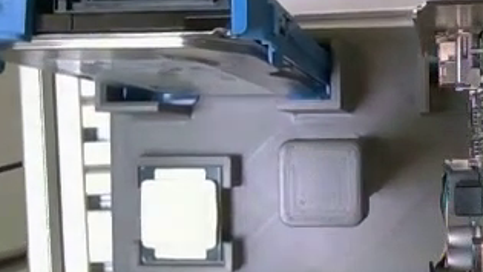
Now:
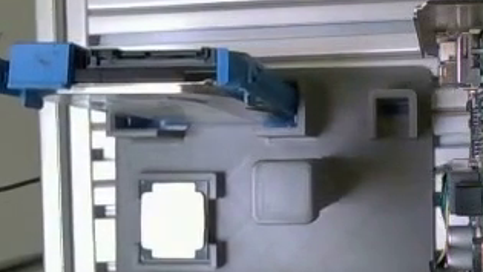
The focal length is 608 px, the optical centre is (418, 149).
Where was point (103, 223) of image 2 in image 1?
[97, 216]
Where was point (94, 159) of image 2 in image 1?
[85, 139]
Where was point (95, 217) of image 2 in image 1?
[88, 209]
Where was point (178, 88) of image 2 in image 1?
[179, 40]
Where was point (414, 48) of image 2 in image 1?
hidden
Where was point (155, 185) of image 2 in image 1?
[158, 171]
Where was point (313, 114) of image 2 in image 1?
[349, 84]
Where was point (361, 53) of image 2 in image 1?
[405, 10]
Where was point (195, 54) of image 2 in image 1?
out of view
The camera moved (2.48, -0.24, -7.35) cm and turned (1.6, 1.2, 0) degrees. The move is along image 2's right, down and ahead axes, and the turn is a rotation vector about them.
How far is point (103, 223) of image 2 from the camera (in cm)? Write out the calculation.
Match in image 1: (97, 216)
Lens distortion: small
With the camera's turn undone = (97, 216) rotated by (-1.6, -1.2, 0) degrees = (79, 234)
Disparity in x = 79 − 103 = -24 px
Pixels from centre = 79 − 418 = -339 px
Depth = (focal length × move right − pixels from centre × move ahead) / disparity = (608 × 2.48 − (-339) × (-7.35)) / (-24) = (1507.84 − 2491.65) / (-24) = -983.81 / (-24) = 41.0 cm
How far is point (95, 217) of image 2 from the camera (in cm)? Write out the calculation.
Match in image 1: (88, 209)
Lens distortion: small
With the camera's turn undone = (88, 209) rotated by (-1.6, -1.2, 0) degrees = (70, 227)
Disparity in x = 70 − 95 = -25 px
Pixels from centre = 70 − 418 = -348 px
Depth = (focal length × move right − pixels from centre × move ahead) / disparity = (608 × 2.48 − (-348) × (-7.35)) / (-25) = (1507.84 − 2557.8) / (-25) = -1049.96 / (-25) = 42.0 cm
